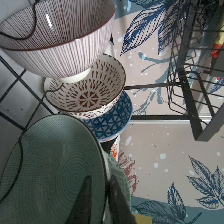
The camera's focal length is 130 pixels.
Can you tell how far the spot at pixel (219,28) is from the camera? 13.4 inches
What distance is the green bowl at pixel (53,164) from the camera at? 5.0 inches
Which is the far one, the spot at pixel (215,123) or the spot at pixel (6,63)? The spot at pixel (215,123)
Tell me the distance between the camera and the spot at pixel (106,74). 8.3 inches
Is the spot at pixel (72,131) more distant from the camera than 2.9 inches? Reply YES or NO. YES
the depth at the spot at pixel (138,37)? 20.3 inches
